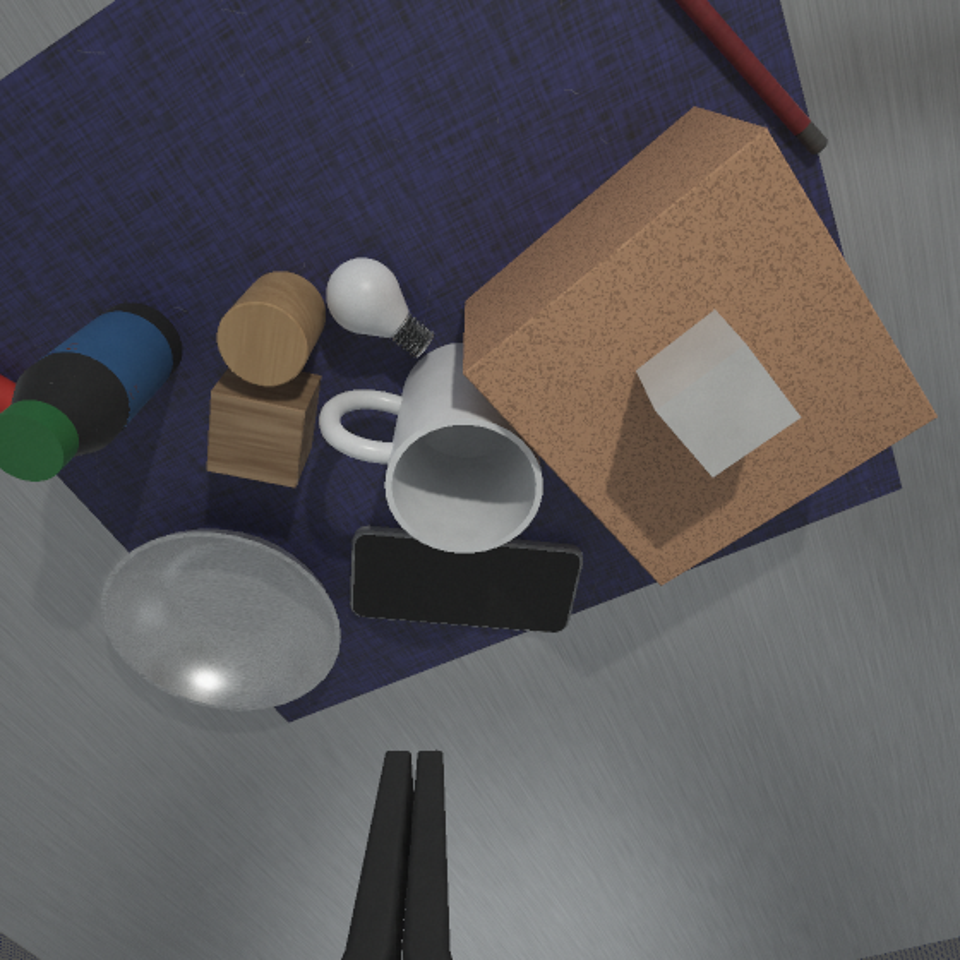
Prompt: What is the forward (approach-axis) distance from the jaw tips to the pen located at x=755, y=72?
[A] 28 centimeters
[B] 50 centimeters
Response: [A]

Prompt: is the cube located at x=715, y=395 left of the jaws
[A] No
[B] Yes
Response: [A]

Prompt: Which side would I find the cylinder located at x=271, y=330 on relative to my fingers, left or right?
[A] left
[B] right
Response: [A]

